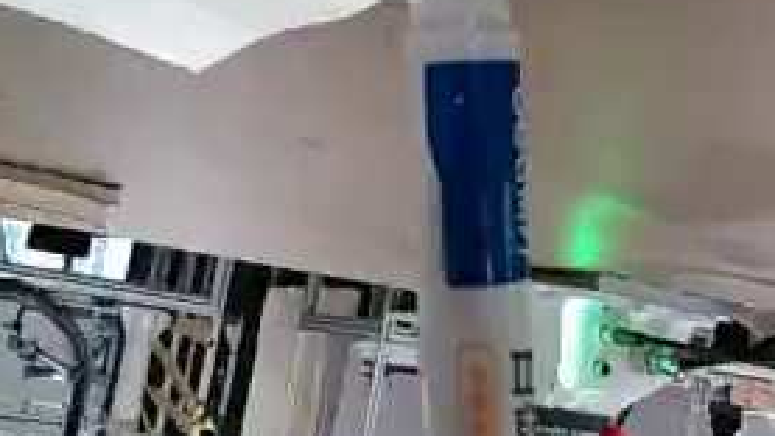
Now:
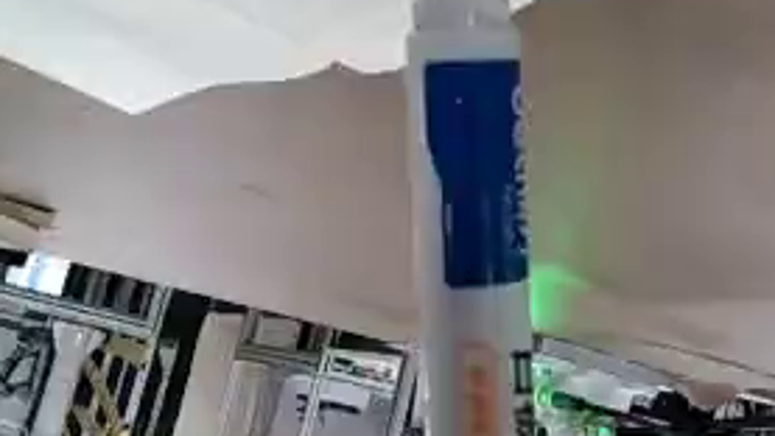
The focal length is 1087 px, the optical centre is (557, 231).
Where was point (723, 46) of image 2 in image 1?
out of view
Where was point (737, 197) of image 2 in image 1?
out of view
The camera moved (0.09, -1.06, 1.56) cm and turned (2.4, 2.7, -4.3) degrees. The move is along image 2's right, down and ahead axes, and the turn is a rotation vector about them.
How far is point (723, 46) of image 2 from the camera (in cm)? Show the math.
In image 1: out of view, so can't triangulate
Depth ~ 20.7 cm
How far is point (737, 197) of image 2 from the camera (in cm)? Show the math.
In image 1: out of view, so can't triangulate
Depth ~ 31.2 cm
